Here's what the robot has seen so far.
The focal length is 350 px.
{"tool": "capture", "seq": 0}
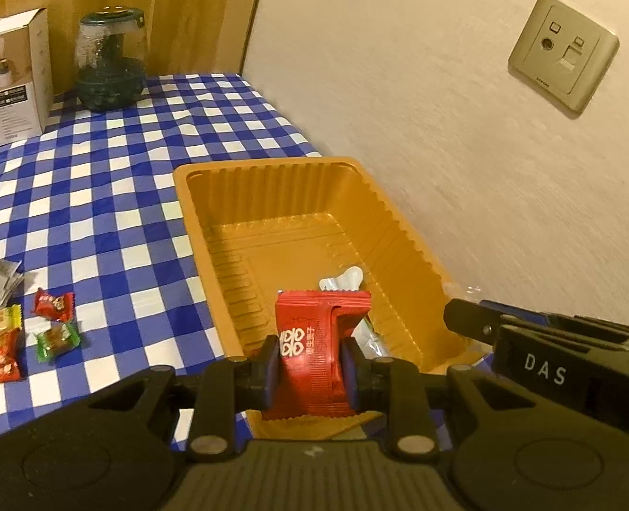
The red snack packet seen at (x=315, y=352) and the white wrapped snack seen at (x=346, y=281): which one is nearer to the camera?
The red snack packet.
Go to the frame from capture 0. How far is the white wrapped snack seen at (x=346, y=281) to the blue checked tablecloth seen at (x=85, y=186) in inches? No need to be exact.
13 inches.
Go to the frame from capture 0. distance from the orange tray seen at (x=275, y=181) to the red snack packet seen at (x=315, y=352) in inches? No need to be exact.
11 inches.
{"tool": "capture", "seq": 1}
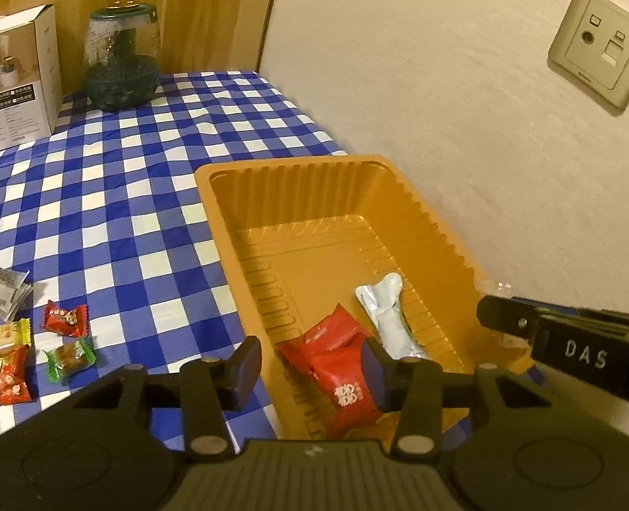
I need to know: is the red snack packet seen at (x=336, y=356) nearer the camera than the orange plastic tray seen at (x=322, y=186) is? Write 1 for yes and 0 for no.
1
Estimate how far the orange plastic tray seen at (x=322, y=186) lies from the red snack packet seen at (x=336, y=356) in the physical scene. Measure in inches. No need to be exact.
7 inches.
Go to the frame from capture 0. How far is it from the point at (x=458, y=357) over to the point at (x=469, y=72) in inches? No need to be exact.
11 inches.
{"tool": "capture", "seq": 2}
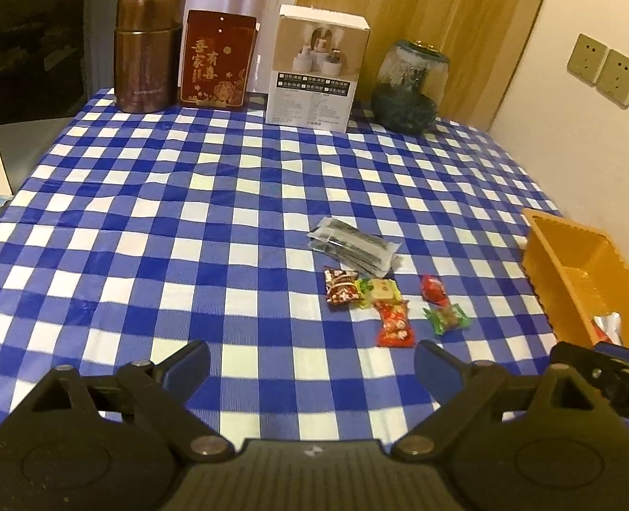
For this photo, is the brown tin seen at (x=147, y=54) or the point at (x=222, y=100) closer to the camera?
The brown tin seen at (x=147, y=54).
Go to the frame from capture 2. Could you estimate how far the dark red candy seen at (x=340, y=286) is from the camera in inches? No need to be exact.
13 inches.
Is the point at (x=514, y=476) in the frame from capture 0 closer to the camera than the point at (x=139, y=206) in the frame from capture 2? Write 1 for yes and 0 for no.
1
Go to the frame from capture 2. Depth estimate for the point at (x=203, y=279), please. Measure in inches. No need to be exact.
12 inches.
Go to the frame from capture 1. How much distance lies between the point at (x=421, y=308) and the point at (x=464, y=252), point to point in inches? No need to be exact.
3 inches.
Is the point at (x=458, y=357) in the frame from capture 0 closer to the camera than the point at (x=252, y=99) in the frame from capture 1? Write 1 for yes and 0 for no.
1
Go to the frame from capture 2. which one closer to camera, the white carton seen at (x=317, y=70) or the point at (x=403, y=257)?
The point at (x=403, y=257).
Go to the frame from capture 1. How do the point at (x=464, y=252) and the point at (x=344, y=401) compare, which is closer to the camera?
The point at (x=344, y=401).
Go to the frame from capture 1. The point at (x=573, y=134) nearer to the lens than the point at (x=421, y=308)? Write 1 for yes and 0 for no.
1
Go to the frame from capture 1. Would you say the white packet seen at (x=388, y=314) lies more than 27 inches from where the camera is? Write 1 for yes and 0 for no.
0
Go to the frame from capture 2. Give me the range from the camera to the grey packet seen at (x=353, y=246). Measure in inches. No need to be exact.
14 inches.
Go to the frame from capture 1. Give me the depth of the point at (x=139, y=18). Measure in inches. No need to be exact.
15 inches.
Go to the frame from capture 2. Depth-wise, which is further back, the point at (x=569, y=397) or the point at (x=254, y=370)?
The point at (x=254, y=370).
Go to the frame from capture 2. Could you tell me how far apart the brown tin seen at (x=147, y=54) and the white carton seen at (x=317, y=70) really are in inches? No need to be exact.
11 inches.
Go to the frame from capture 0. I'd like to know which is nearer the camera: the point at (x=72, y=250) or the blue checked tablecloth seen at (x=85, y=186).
The point at (x=72, y=250).
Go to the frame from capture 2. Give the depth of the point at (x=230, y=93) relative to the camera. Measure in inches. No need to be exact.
21 inches.
